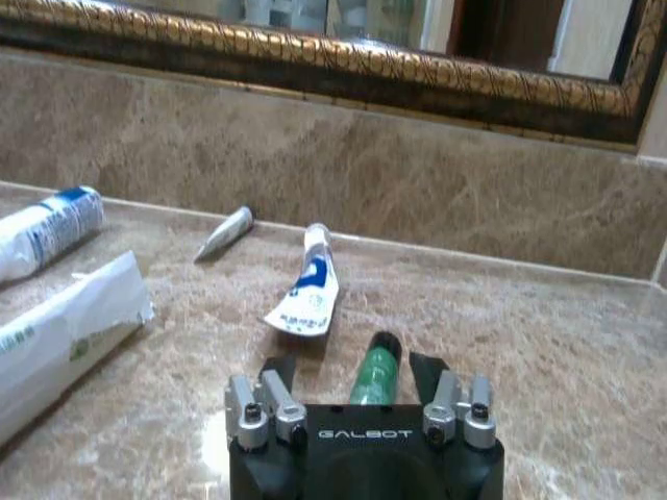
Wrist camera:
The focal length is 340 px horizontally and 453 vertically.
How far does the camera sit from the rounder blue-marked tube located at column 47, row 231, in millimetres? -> Approximately 293 mm.
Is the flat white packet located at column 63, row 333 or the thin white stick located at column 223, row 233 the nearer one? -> The flat white packet.
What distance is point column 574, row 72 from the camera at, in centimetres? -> Approximately 67.4 cm.
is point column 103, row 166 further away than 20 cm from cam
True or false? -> True.
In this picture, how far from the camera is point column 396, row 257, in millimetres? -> Approximately 419 mm.
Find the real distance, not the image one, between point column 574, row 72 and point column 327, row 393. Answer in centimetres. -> Approximately 74.6 cm.
